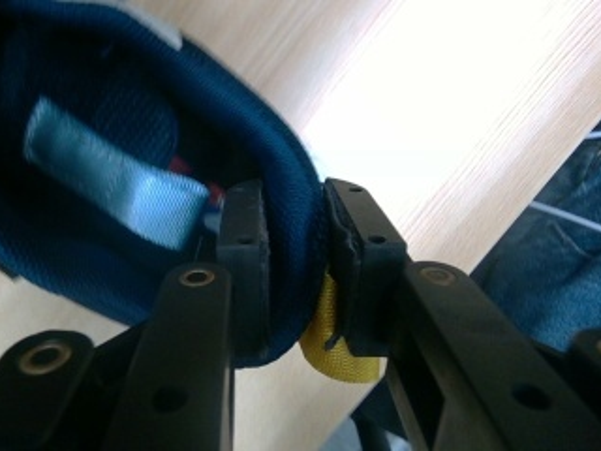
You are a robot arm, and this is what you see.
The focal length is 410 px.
Of the point at (130,136) and the padded navy heel collar near (293,202), the one nearer the lens is the padded navy heel collar near (293,202).
The depth at the point at (322,395) is 20.8 cm.
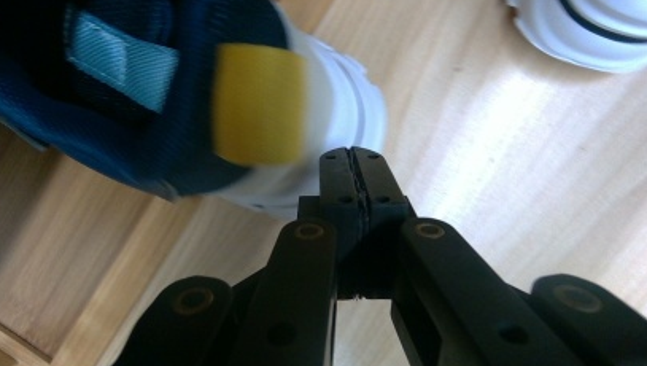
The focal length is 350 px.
Of the point at (477,212) and the point at (569,27), the one nearer the lens is the point at (569,27).
The depth at the point at (452,172) is 17.8 cm.
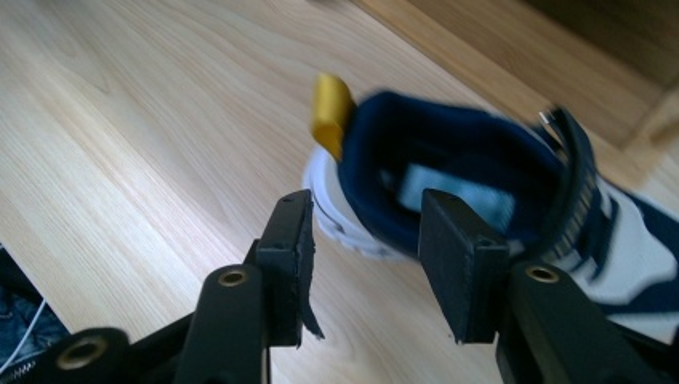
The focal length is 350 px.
Of the point at (244,207) and the shoe near (498,199), the one nearer the lens is the shoe near (498,199).
The depth at the point at (644,128) is 22.5 cm.
